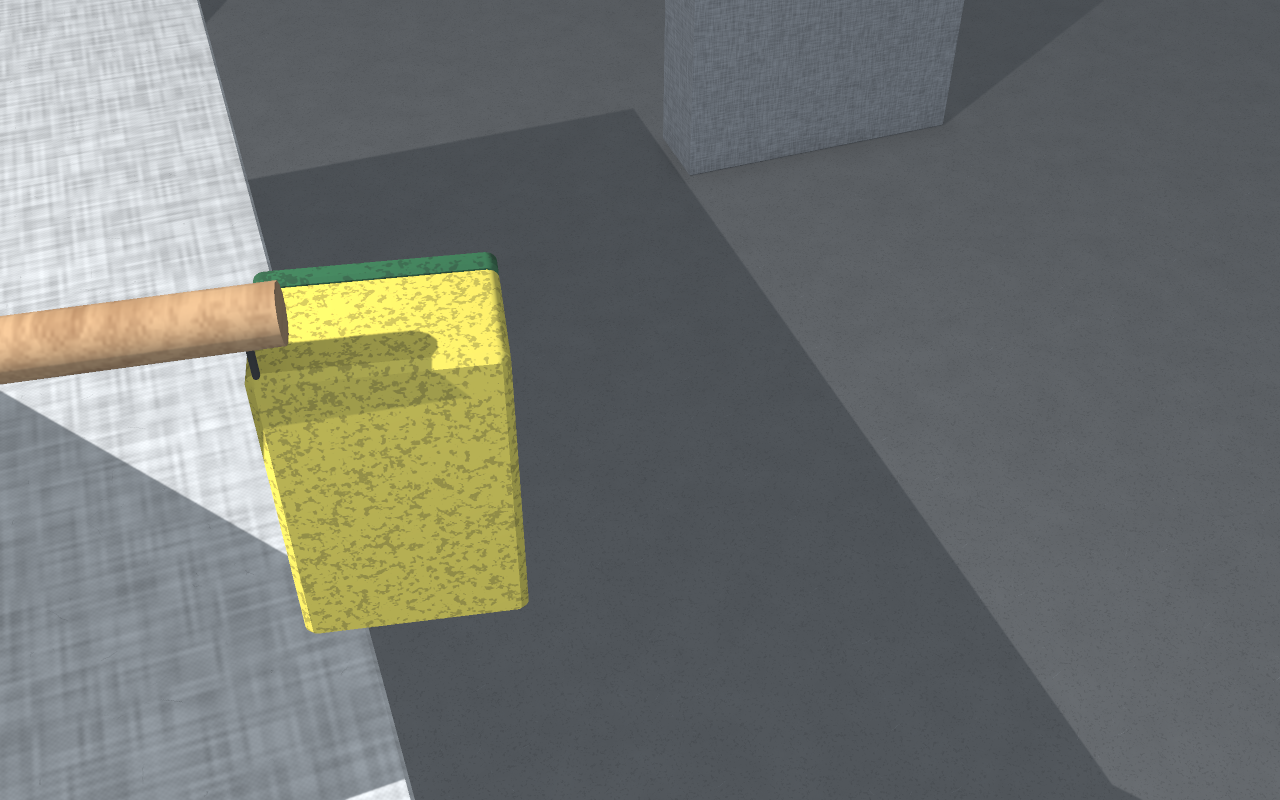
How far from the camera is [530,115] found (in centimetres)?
253.3

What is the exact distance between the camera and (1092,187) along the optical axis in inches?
92.66

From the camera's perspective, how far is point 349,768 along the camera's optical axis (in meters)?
0.636

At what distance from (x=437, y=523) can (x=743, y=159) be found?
213.6 cm

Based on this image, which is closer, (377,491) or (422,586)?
(377,491)

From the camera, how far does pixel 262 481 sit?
777mm

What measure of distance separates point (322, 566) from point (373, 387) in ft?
0.191

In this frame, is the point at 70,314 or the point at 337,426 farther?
the point at 337,426

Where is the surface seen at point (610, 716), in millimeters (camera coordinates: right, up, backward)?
(-34, -363, -1538)

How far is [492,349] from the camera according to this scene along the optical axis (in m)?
0.290

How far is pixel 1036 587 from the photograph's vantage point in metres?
1.681

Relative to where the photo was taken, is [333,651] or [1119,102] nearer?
[333,651]

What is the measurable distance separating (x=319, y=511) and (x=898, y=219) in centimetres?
206.3

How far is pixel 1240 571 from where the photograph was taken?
1701mm

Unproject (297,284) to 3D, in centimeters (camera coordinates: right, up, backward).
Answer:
(-7.9, 2.7, -30.8)

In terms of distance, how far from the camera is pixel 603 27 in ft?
9.181

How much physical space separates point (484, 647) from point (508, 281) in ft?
2.384
